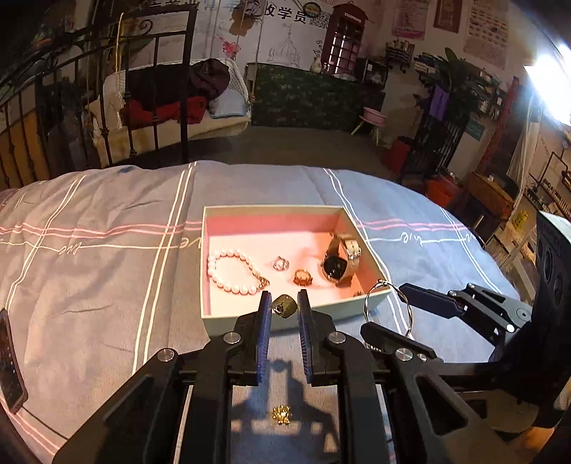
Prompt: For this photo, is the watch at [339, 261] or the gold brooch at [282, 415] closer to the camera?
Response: The gold brooch

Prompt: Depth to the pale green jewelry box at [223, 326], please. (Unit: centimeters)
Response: About 18 cm

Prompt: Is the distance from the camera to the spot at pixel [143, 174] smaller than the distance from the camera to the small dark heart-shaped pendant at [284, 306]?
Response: No

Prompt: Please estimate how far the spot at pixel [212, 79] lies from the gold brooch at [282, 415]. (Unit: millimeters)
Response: About 1766 mm

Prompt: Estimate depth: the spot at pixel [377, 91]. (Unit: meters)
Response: About 2.35 m

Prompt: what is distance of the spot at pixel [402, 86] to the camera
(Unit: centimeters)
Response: About 215 cm

